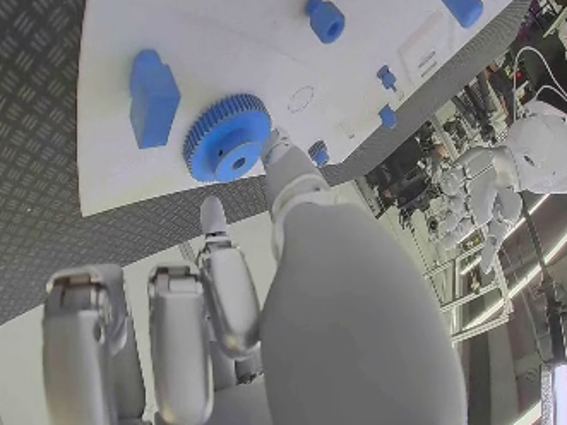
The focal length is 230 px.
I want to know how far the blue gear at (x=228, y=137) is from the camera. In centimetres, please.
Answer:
Looks like 13.3 centimetres.
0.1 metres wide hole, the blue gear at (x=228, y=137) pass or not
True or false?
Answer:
True
